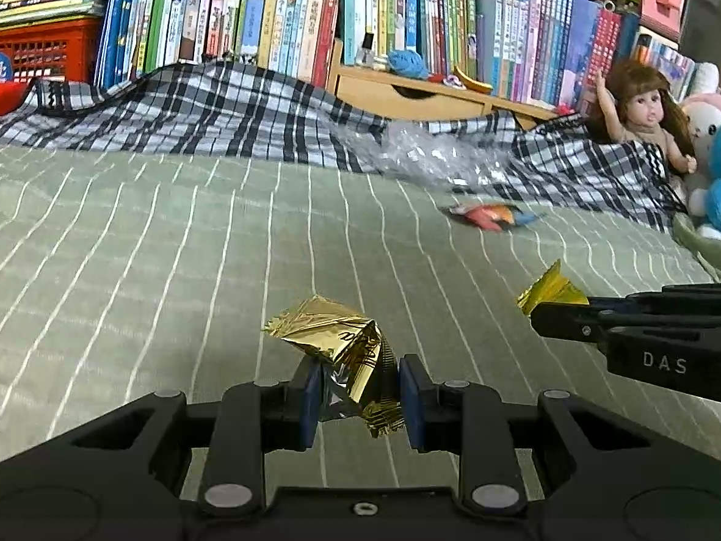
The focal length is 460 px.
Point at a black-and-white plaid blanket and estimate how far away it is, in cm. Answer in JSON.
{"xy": [220, 107], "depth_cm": 61.3}
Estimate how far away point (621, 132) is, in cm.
64.2
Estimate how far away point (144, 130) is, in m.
0.486
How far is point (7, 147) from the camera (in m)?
0.368
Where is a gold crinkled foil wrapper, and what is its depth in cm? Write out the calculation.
Location: (322, 327)
Opposite edges: (303, 301), (389, 432)
Size in pixels = sqrt((389 - 303)^2 + (432 - 301)^2) = 157 px
Actual size ≈ 5.7 cm
Depth = focal length * actual size / size in pixels = 460 * 5.7 / 157 = 16.7 cm
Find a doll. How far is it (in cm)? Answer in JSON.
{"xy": [637, 107], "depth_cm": 60.5}
